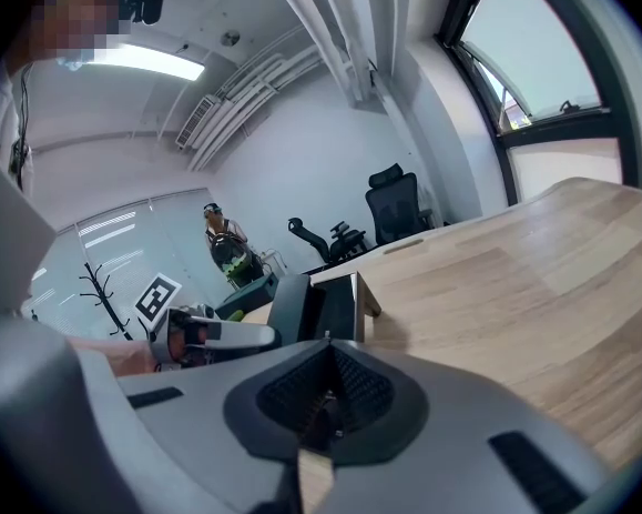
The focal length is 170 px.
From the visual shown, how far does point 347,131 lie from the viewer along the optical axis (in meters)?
1.825

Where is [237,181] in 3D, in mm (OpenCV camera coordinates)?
(-1447, -1304, 2617)

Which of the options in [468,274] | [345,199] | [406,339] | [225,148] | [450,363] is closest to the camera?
[450,363]

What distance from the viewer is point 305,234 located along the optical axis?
2.038 metres

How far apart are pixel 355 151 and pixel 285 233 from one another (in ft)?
5.272

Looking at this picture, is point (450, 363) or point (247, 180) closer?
point (450, 363)

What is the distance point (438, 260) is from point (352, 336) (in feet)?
0.836

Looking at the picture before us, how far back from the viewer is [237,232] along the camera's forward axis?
5.532 feet

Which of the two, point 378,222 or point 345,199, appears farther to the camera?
point 345,199

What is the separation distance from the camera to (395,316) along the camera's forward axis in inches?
8.90

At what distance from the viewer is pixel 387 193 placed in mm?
1399

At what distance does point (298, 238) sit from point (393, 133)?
6.477 feet

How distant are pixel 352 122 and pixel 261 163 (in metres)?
1.471

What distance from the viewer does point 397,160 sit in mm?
1774

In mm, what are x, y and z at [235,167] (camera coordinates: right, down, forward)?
(-1478, -1542, 2530)

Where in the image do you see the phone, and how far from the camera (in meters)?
(322, 304), 0.190 meters

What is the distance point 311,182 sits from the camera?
224.5cm

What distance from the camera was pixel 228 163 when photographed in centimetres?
254.9
